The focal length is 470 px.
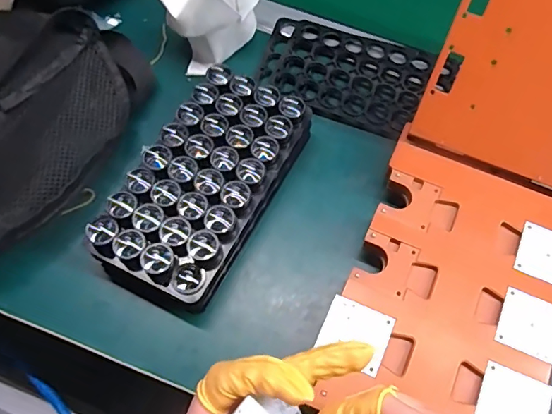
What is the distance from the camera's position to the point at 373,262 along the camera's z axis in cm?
39.0

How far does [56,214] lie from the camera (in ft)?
1.300

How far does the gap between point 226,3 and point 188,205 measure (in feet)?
0.627

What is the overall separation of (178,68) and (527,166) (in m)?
0.338

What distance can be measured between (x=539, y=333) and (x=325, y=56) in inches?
12.59

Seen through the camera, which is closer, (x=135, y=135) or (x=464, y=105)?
(x=464, y=105)

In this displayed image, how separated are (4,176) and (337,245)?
0.281 metres

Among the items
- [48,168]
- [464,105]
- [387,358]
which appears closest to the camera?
[387,358]

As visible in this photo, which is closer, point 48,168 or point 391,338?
point 391,338

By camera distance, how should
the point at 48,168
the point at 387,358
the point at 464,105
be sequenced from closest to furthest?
1. the point at 387,358
2. the point at 464,105
3. the point at 48,168

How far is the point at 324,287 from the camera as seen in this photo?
0.387 metres

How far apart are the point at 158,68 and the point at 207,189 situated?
170 millimetres

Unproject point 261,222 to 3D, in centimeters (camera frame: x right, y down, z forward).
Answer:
(-1.0, 1.4, 41.5)

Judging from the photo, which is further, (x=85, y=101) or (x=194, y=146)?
(x=85, y=101)

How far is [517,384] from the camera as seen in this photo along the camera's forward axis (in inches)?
12.42

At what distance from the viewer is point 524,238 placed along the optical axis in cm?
36.3

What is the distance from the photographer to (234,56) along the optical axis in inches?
19.15

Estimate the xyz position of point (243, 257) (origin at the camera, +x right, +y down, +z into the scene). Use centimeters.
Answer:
(-2.5, 4.3, 40.2)

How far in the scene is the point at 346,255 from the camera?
1.312 ft

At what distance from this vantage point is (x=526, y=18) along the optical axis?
335 millimetres

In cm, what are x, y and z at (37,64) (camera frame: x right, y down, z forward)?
(-20.4, -12.3, 43.5)

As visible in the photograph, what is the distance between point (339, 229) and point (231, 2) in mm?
224

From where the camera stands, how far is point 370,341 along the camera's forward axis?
334 mm
